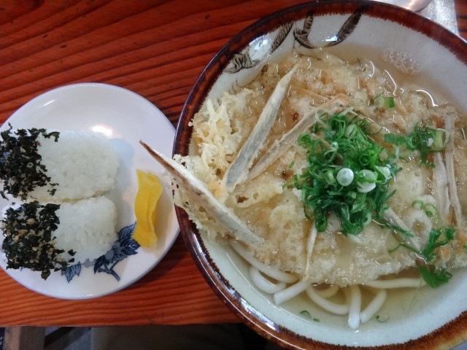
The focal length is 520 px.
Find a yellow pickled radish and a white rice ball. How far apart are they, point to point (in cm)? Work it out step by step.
Yellow pickled radish: at (147, 208), depth: about 32.6 cm
White rice ball: at (76, 166), depth: about 34.5 cm
Gap in the image plane: about 5.6 cm
Depth gap = 34.5 - 32.6 = 1.9 cm
Total distance = sqrt(gap in the image plane^2 + depth gap^2) = sqrt(5.6^2 + 1.9^2) = 5.9 cm
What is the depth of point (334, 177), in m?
0.284
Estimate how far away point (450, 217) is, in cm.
30.3
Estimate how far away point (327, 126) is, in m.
0.304
